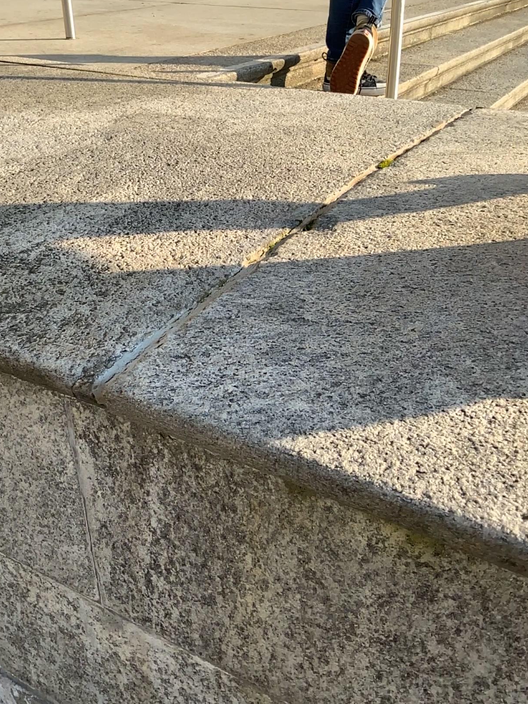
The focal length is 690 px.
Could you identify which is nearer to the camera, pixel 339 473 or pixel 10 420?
pixel 339 473

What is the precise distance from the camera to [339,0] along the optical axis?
8.16ft

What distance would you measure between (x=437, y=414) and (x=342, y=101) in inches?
52.5

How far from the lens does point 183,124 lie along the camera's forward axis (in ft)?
4.96

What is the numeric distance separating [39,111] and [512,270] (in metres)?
1.23

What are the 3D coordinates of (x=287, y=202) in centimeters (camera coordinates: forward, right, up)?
(108, 4, 23)

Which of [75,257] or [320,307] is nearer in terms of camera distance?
[320,307]

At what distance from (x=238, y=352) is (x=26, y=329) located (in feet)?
0.81

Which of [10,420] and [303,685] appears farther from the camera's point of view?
[10,420]

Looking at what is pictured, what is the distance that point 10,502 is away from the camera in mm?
1146

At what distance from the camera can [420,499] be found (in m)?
0.55

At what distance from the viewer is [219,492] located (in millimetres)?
862

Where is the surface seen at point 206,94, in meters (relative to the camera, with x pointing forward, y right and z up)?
(1.85, -0.16, 0.69)

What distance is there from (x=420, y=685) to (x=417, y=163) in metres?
0.86

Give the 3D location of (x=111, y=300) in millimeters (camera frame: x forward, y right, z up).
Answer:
(829, -183, 62)

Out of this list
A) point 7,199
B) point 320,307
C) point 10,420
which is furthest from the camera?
point 7,199

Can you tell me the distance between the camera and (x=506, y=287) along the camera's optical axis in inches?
32.8

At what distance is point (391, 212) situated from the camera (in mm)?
1038

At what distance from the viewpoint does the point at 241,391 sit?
666 millimetres

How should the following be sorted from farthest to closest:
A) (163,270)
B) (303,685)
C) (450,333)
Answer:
(303,685)
(163,270)
(450,333)

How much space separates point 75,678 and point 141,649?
28 centimetres

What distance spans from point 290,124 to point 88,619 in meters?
1.08

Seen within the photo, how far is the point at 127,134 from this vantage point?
4.70ft
